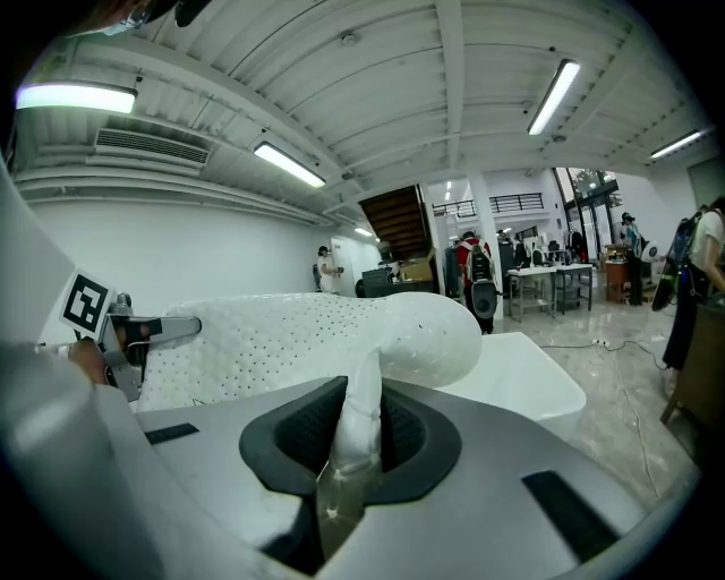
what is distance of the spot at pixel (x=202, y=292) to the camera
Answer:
approx. 1.764 metres
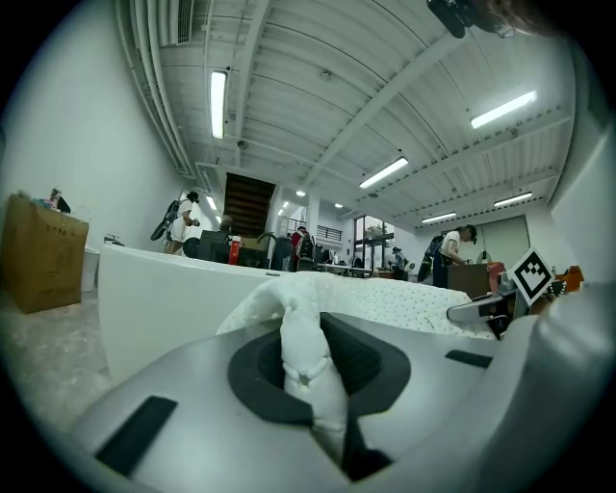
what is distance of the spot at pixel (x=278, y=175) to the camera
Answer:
approx. 3.267 metres
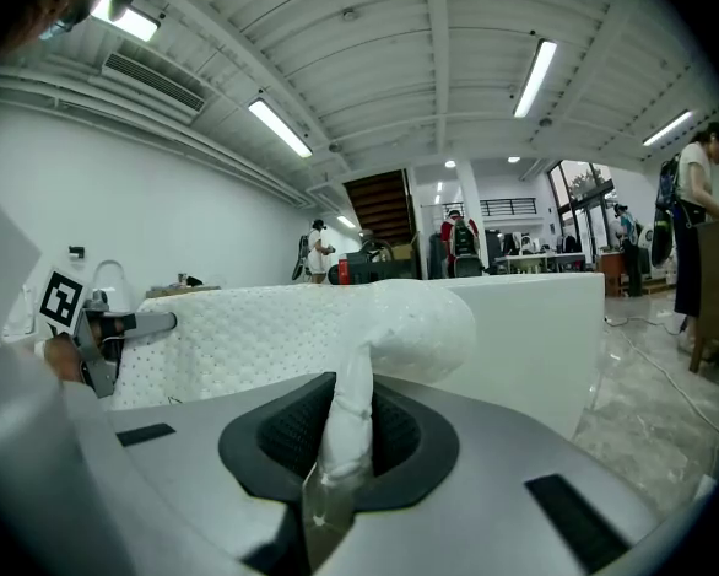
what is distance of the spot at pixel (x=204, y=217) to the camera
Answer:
approx. 1.989 metres
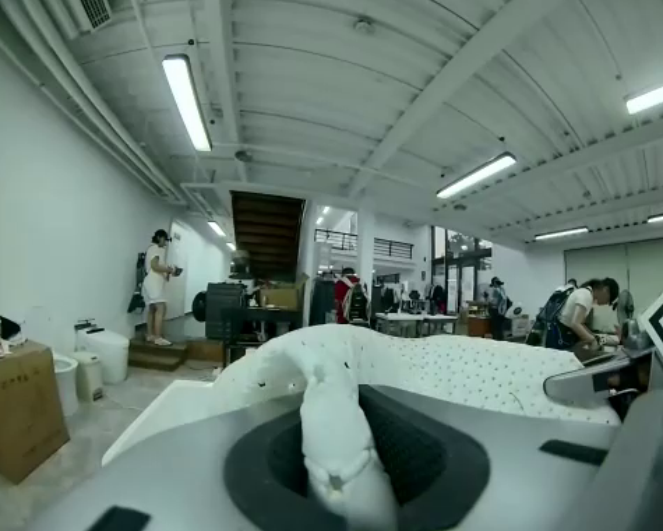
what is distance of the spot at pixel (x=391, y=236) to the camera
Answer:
approx. 4.912 metres
